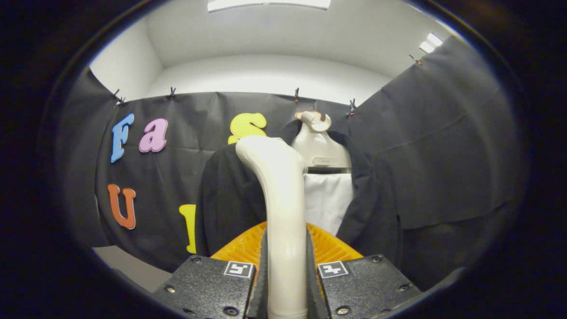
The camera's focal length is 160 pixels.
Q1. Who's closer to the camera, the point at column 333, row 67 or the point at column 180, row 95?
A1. the point at column 180, row 95

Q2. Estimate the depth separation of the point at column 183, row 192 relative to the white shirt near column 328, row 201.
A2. about 359 mm

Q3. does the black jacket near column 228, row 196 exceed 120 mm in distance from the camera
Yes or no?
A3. yes

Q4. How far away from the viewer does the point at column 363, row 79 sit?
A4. about 1459 mm

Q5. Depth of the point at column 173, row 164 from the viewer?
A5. about 592 mm

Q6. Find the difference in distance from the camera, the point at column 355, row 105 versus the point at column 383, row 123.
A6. about 397 mm

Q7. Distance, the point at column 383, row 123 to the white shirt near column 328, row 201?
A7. about 612 mm

